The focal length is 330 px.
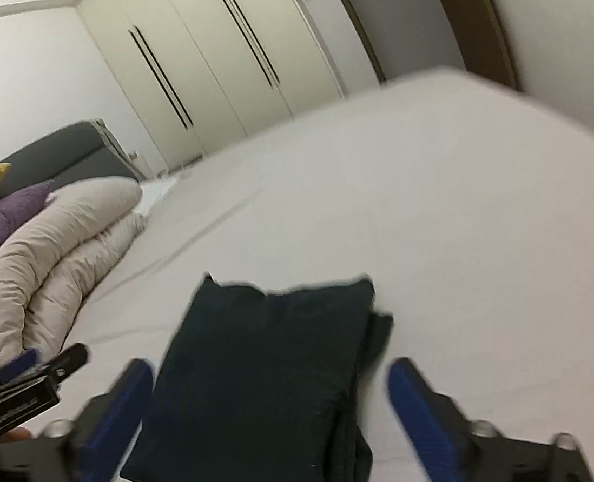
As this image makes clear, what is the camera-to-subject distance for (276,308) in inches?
13.29

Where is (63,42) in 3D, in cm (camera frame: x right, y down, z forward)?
(-174.9, -161.7, 175.8)

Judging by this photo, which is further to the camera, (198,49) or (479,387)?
(198,49)

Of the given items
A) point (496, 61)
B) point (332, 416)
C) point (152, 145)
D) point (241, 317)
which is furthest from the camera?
point (152, 145)

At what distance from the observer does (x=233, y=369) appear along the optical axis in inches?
11.35

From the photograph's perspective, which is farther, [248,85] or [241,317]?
[248,85]

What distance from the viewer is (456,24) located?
2184 mm

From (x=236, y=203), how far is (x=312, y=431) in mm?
721

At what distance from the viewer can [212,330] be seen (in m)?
0.348

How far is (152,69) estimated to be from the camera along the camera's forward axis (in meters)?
2.186

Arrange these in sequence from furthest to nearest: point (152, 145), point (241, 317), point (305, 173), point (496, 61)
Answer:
1. point (152, 145)
2. point (496, 61)
3. point (305, 173)
4. point (241, 317)

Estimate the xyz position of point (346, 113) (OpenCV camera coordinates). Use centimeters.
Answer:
(20.6, -52.0, 127.0)

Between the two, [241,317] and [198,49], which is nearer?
[241,317]

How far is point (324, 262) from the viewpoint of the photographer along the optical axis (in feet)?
1.531

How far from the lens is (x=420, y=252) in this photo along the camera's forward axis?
0.394 meters

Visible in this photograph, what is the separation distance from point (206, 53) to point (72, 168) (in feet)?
4.174

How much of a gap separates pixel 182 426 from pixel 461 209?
0.436 meters

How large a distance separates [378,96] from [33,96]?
211.1 centimetres

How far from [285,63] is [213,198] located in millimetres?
1604

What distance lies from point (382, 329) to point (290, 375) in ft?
0.351

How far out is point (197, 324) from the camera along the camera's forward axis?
37.1 centimetres

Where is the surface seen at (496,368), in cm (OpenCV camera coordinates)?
(16.9, 10.1, 22.4)

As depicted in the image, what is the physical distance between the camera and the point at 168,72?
7.227ft
